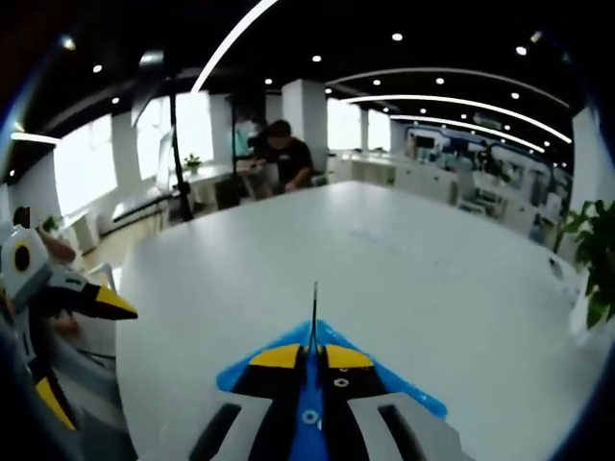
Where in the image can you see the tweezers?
[314, 307]

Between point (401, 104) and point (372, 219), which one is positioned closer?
point (372, 219)

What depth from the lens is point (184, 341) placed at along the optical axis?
8.71 inches

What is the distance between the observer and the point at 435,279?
333 mm

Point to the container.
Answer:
[241,369]

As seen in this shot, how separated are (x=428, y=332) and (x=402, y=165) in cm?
261.0

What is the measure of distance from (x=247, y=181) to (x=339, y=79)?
9.844 ft

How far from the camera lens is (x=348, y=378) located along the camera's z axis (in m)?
0.073

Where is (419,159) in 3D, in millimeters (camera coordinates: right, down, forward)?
(2721, -2146, 4213)

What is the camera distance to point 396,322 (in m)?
0.255

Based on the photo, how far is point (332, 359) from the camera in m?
0.088

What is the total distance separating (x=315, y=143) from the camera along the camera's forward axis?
11.719 feet

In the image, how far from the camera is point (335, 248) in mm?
447

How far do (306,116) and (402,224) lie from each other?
3.513 meters

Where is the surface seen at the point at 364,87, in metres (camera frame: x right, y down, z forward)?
(1.261, -3.657, 3.526)

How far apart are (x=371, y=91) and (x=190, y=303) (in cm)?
537.7

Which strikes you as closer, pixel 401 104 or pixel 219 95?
pixel 219 95

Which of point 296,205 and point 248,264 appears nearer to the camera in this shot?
point 248,264

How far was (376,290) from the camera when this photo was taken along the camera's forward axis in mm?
318
